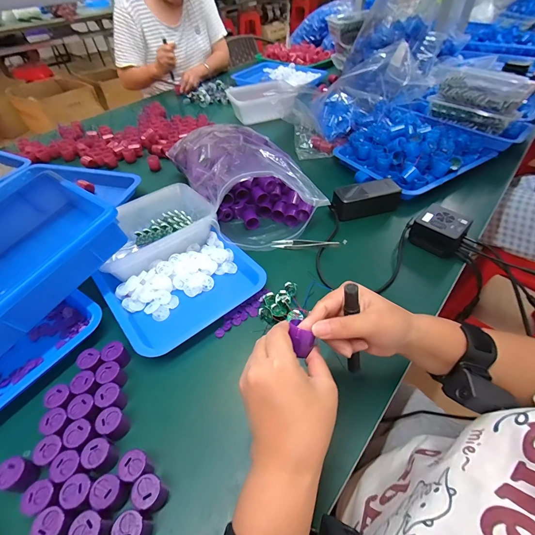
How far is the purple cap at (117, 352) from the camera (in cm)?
40.6
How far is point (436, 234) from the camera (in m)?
0.516
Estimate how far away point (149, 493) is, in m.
0.291
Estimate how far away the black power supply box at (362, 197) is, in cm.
61.9
